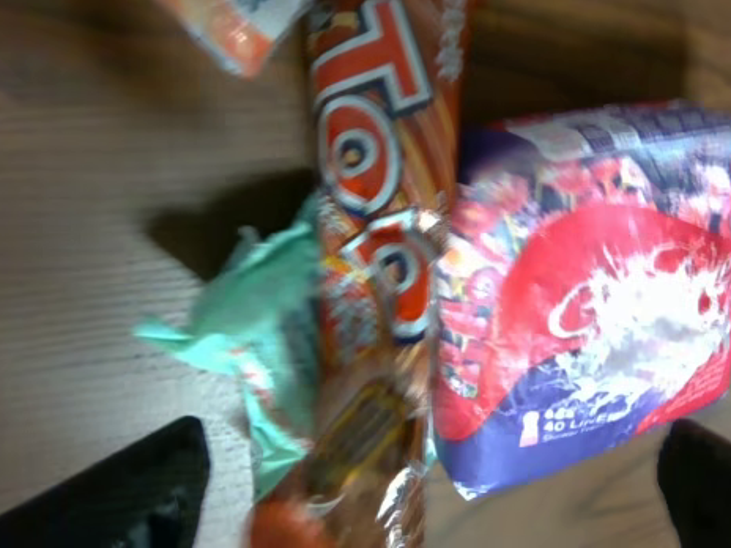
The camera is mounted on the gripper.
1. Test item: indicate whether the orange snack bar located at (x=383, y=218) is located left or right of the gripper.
left
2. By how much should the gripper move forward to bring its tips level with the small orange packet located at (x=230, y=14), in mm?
64
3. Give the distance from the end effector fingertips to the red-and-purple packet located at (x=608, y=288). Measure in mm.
87
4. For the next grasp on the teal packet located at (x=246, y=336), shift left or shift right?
left
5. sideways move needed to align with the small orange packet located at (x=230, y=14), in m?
left: 0.046
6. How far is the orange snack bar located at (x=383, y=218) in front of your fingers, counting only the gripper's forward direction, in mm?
49
